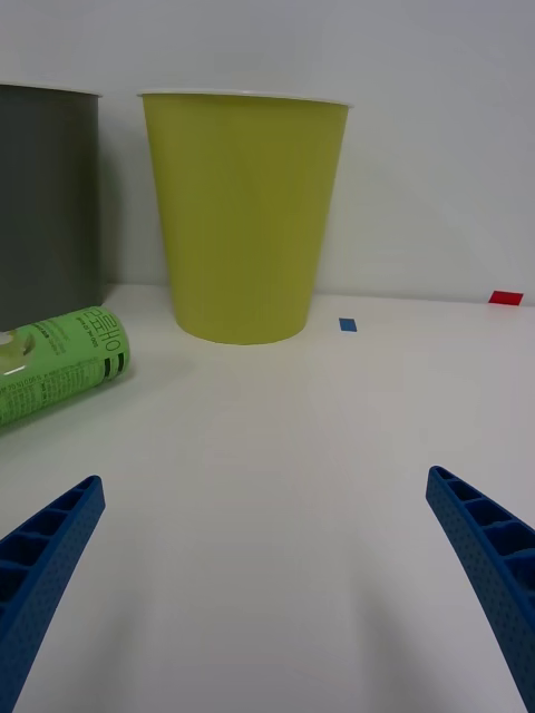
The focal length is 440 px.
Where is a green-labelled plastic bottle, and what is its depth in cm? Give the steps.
Pixel: (58, 362)
Endpoints: (43, 321), (68, 397)
Size in pixels = √((68 − 43)² + (397 − 321)²) = 80 px
Real size ≈ 6.1 cm
Distance = focal length × real size / size in pixels = 440 × 6.1 / 80 = 33.5 cm
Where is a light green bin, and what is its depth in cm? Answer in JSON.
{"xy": [243, 211], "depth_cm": 38.9}
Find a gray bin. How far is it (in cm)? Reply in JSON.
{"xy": [45, 199], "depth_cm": 41.4}
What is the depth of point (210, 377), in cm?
40.1
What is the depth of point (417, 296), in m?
0.624
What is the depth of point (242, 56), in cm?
48.1
